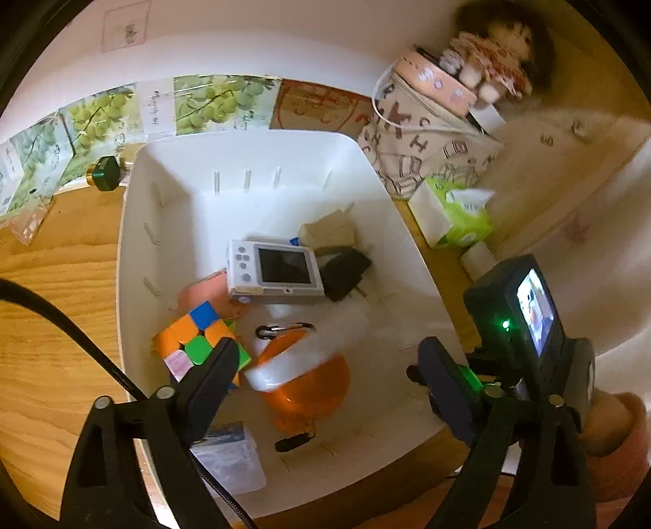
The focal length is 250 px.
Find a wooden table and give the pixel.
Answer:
(61, 285)

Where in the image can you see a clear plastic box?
(228, 460)

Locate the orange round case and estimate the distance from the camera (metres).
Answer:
(313, 391), 0.168 metres

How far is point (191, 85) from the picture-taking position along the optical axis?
0.234 metres

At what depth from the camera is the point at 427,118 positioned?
251 mm

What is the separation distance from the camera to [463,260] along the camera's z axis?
35.5 centimetres

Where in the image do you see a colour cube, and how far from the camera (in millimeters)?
(195, 338), 151 millimeters

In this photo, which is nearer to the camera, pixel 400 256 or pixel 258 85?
pixel 400 256

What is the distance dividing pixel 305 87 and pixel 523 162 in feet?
1.178

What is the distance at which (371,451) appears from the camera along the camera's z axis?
0.488 ft

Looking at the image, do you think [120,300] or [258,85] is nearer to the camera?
[120,300]

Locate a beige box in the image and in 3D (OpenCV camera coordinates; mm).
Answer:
(330,234), at (5, -41, 272)

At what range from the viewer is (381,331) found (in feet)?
0.830

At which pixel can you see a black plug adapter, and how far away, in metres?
[346,273], 0.253 metres

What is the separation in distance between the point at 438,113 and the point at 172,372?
1.215 feet

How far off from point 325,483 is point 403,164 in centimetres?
36.6

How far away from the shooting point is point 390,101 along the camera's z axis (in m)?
0.288

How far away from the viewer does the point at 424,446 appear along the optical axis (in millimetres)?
211

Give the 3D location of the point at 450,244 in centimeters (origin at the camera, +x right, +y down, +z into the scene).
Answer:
(18.9, -4.2, 34.7)

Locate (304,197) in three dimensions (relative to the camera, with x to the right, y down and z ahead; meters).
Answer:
(-0.027, -0.095, 0.306)

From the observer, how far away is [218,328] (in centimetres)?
15.9

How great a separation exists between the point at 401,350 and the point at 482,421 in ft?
0.610

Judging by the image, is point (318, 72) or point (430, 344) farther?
point (318, 72)
